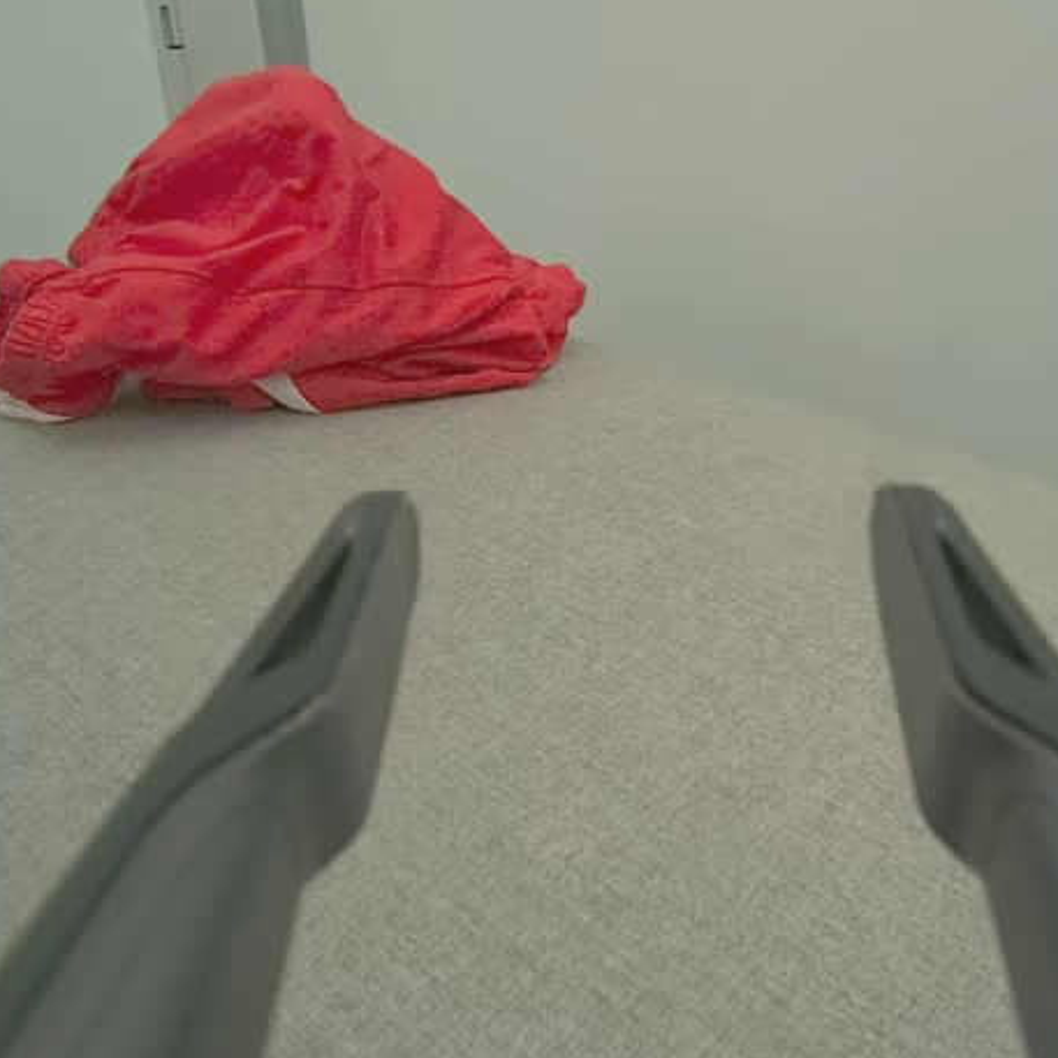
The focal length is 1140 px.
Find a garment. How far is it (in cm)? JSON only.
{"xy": [288, 276], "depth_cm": 45.3}
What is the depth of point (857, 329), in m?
0.810
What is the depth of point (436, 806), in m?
0.275
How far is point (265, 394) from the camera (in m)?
0.478
